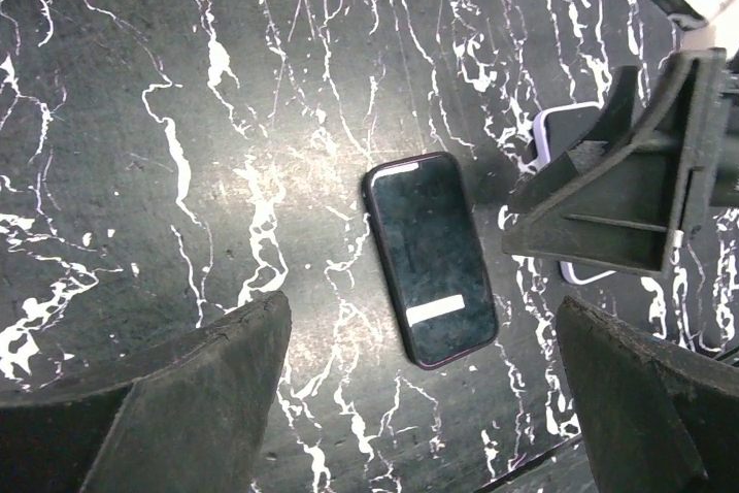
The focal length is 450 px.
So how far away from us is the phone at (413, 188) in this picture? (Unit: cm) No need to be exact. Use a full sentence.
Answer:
The estimated depth of the phone at (413, 188) from the camera is 32 centimeters.
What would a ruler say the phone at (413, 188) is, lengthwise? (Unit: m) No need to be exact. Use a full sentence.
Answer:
The actual length of the phone at (413, 188) is close to 0.15 meters.
